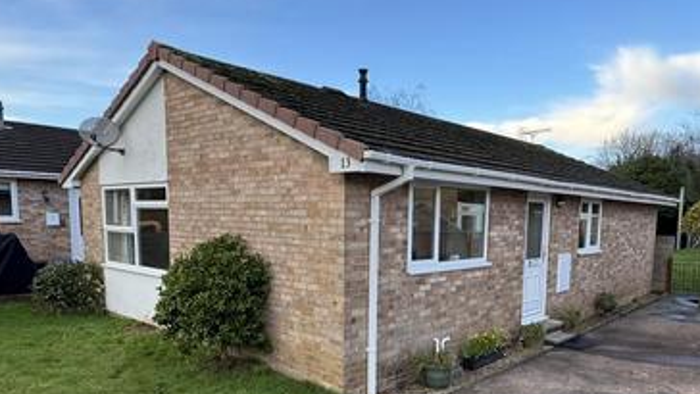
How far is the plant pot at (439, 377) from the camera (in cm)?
636.3
